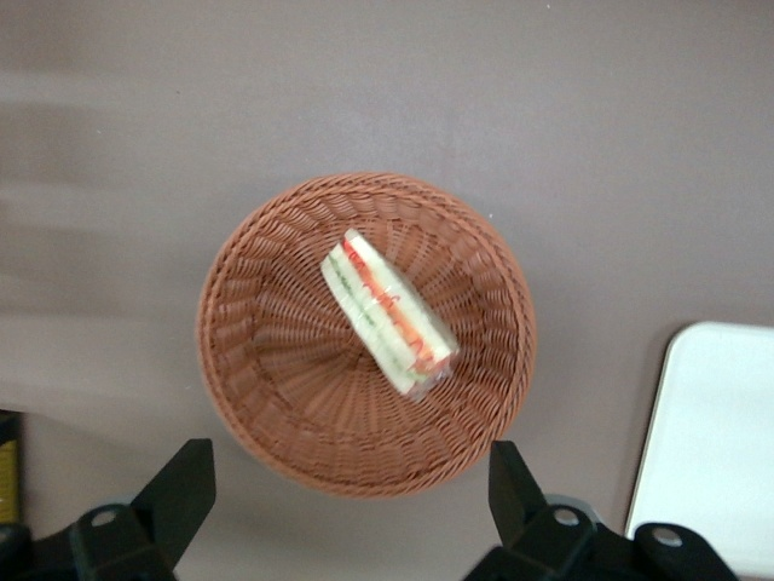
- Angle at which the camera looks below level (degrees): 79
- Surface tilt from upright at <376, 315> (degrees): 47
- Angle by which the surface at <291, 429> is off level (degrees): 50
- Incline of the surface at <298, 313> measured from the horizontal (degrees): 7
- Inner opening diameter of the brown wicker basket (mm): 274
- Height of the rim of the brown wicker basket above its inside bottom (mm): 44
